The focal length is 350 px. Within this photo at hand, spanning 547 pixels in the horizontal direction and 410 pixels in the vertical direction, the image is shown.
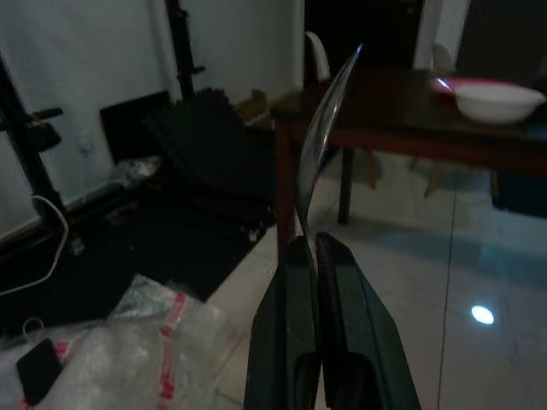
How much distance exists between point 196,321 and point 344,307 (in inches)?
38.72

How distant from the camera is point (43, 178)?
4.043 ft

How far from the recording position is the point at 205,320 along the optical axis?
39.07 inches

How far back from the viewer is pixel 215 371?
0.902 m

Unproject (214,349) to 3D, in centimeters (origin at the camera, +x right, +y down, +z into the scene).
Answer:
(-16.1, 40.5, 94.5)

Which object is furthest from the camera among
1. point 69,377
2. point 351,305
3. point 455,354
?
point 455,354

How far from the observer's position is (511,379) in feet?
2.834

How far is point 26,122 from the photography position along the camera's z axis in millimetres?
1145

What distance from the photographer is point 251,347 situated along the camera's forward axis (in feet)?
0.230

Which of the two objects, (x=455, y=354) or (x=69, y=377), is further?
(x=455, y=354)

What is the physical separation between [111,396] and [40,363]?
0.713ft

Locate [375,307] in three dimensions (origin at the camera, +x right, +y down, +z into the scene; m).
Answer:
(0.023, 0.024, 0.079)

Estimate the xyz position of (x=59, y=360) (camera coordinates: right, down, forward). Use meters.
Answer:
(-0.489, 0.363, 0.792)

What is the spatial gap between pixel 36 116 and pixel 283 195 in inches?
36.33

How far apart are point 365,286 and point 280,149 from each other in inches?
28.80

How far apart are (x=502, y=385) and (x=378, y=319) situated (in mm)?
1034

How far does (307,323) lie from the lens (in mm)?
69

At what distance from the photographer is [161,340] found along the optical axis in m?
0.862

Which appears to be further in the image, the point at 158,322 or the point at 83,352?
the point at 158,322

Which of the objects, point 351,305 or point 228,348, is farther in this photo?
point 228,348

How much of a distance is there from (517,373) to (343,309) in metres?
1.082

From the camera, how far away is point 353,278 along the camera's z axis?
82mm

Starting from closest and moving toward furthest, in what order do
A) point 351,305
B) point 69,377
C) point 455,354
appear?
point 351,305
point 69,377
point 455,354
